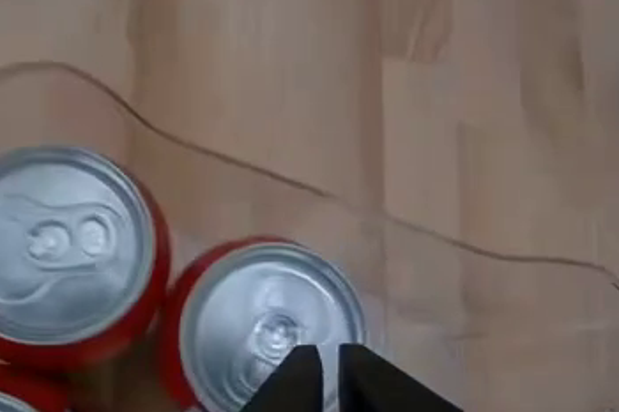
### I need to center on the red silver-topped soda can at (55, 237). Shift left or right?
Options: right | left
left

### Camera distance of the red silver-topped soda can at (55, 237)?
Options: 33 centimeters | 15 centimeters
15 centimeters

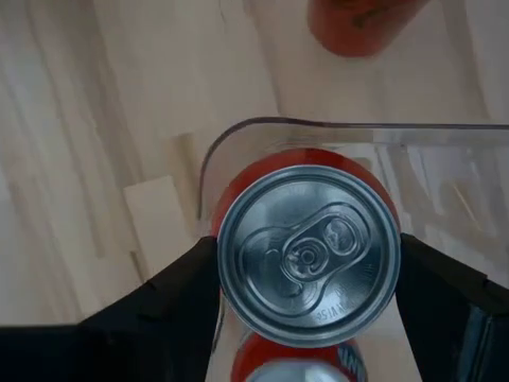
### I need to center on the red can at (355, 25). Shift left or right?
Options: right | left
right

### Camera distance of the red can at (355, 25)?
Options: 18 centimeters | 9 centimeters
18 centimeters

